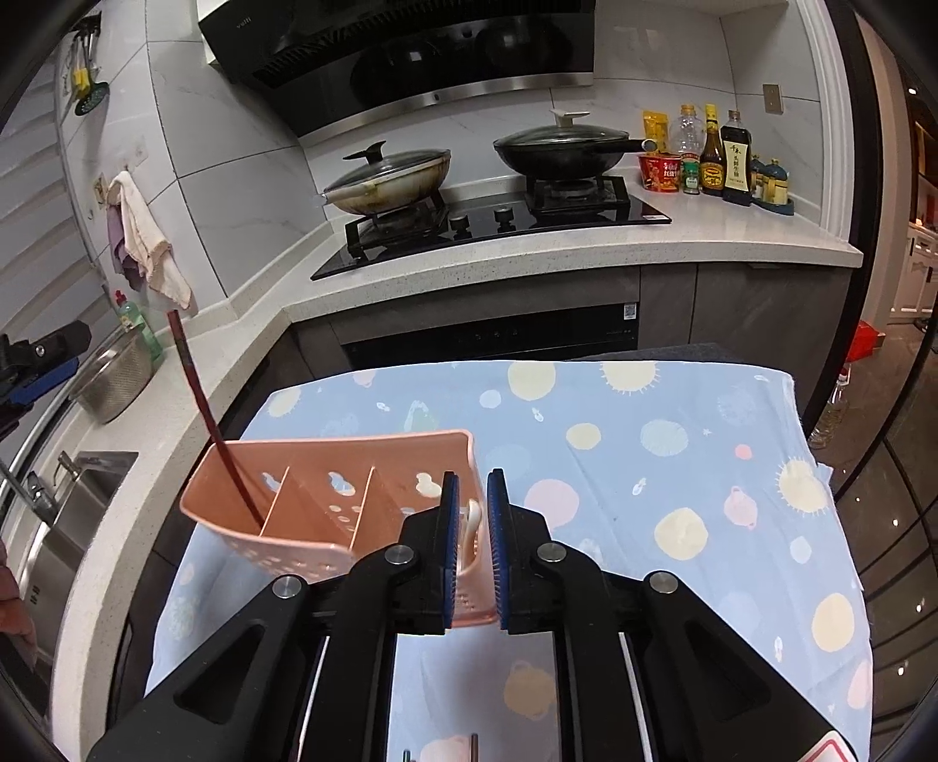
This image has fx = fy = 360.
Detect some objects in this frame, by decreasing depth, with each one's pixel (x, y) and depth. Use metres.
black gas stove: [431, 224], 0.780 m
dark sauce bottle: [712, 159], 0.668 m
white wok with lid: [390, 183], 0.656 m
dark sauce bottle: [737, 191], 0.648 m
black frying pan: [567, 160], 0.620 m
pink plastic basket: [325, 505], 0.225 m
brown chopstick: [174, 322], 0.175 m

